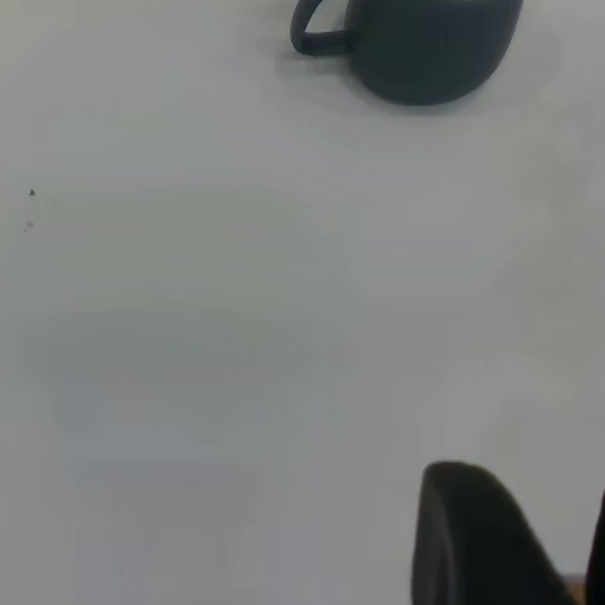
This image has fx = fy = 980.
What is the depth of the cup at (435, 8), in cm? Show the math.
Physical size ≈ 11.9 cm
Edge pixels: (295, 8), (520, 8)
Size in pixels = 520 - 295 = 225 px
Distance = focal length × physical size / size in pixels = 980 × 11.9 / 225 = 51.8 cm
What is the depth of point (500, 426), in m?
0.48
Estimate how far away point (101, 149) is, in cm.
56.0
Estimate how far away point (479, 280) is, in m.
0.52
